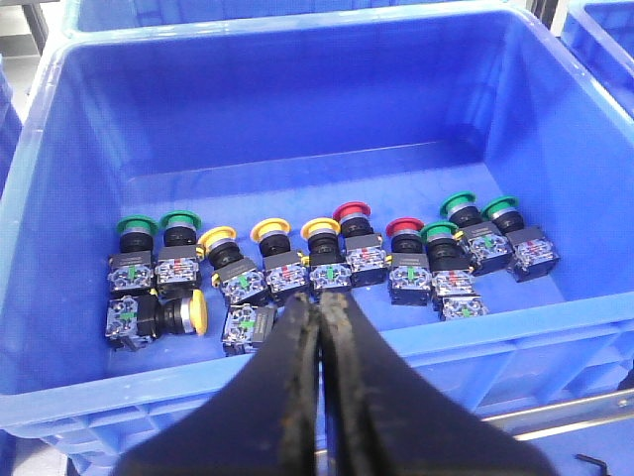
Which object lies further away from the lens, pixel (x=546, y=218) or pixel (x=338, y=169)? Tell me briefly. My answer is pixel (x=338, y=169).
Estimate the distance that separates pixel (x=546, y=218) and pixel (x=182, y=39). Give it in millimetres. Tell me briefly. Straight line: 362 millimeters.
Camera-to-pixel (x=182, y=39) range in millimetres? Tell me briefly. Close to 418 millimeters.
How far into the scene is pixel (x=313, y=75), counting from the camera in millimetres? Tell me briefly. Around 470 millimeters.
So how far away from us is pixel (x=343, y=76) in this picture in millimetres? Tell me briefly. 478 millimeters from the camera.
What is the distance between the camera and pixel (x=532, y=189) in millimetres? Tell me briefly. Somewhere near 471 millimeters.
